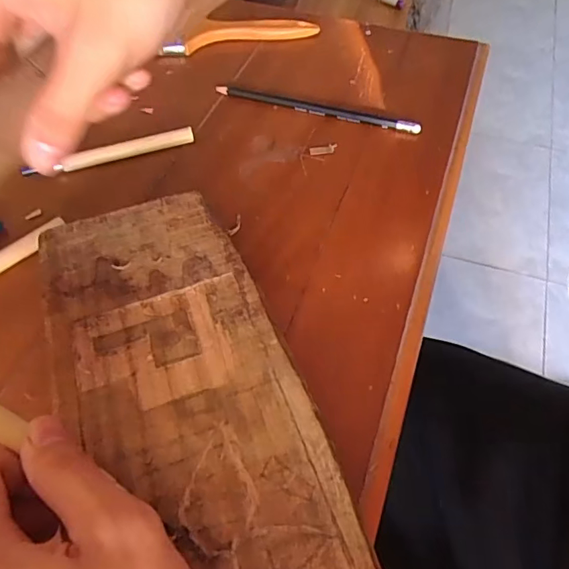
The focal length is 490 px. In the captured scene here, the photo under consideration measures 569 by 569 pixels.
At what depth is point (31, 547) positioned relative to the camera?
5.91 inches

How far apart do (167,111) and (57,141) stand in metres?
0.227

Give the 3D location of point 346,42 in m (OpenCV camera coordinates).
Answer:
(0.061, -0.237, 0.478)

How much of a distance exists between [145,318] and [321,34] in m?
0.370

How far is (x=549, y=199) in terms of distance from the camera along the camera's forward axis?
131.6 cm

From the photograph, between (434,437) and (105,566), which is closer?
(105,566)

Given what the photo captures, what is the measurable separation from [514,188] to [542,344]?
48.8cm

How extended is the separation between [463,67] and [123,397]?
408mm

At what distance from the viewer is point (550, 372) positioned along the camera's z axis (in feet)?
3.401

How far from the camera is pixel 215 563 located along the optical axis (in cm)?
18.8

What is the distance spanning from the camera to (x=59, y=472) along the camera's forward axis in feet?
0.557

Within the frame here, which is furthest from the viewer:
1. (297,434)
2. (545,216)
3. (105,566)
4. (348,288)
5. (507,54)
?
(507,54)

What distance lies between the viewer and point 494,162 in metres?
1.387

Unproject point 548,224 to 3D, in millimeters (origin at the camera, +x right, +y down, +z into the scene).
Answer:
(687, -156, 1267)

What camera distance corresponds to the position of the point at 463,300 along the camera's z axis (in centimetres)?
113.6

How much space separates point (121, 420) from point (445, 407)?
0.758 feet

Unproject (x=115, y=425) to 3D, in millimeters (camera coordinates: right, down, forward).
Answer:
(-76, 64, 220)

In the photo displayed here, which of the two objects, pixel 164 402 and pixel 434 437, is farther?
pixel 434 437

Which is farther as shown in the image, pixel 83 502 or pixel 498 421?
pixel 498 421

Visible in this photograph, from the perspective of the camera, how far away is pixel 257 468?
20.8 cm

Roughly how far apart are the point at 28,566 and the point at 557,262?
1.300m

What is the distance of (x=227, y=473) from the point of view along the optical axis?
0.207 metres

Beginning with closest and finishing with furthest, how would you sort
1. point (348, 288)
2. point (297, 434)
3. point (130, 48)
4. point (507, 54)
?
1. point (130, 48)
2. point (297, 434)
3. point (348, 288)
4. point (507, 54)
